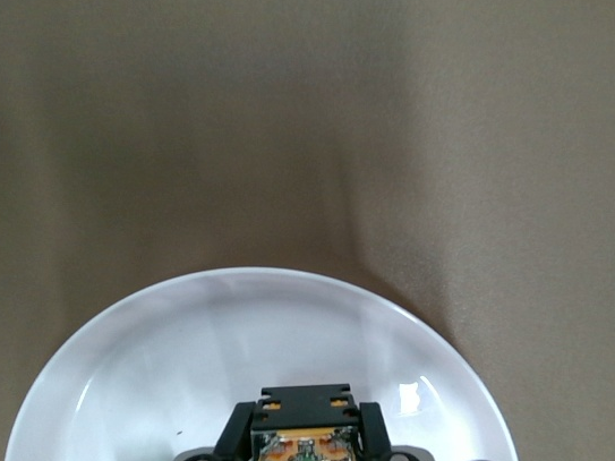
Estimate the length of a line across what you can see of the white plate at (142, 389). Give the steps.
Actual size ~ 15.4 cm
Edges: (21, 408), (465, 363)
Size in the image = sqrt((465 - 21)**2 + (408 - 363)**2) = 446 px
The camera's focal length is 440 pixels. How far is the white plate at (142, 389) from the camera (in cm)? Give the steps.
Distance = focal length * actual size / size in the image = 440 * 15.4 / 446 = 15.2 cm
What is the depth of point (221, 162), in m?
0.152
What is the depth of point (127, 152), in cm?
15.1
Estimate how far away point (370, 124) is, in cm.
14.9
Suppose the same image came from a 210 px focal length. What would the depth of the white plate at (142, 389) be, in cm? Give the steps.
Distance = focal length * actual size / size in the image = 210 * 15.4 / 446 = 7.3 cm
